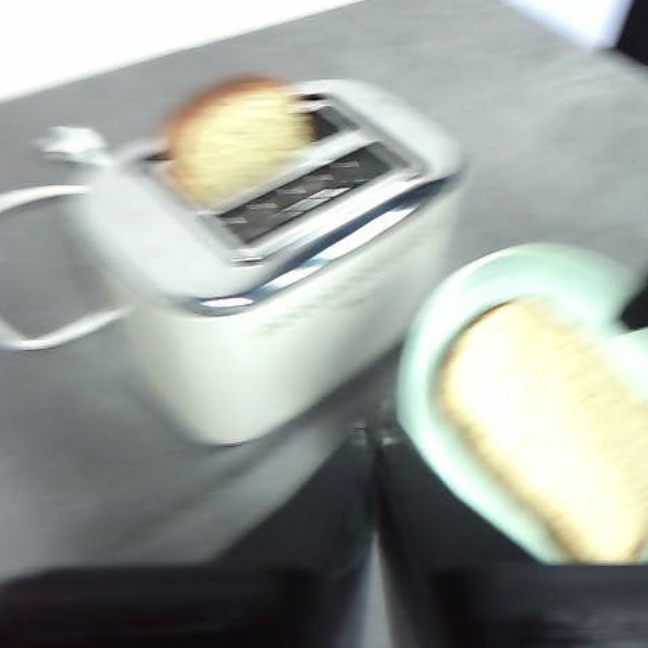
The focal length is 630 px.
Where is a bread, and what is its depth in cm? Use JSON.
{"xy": [588, 453], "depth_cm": 31.3}
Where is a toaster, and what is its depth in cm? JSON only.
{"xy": [257, 303], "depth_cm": 35.9}
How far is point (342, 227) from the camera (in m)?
0.393
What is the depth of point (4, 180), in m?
0.654
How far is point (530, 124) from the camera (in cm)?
83.2
